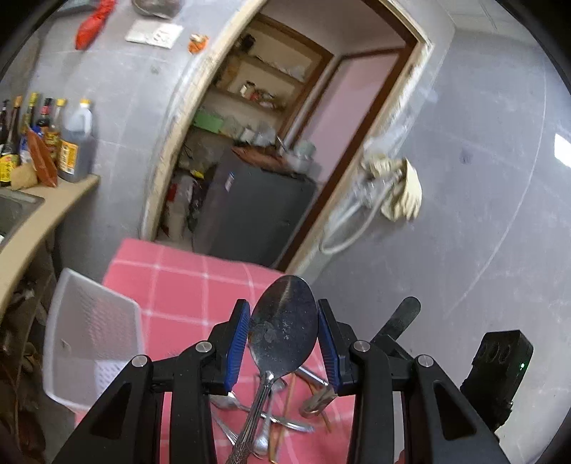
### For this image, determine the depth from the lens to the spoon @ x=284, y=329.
Estimated at 0.11 m.

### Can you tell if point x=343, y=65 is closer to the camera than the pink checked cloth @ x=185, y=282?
no

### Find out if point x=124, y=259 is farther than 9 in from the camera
yes

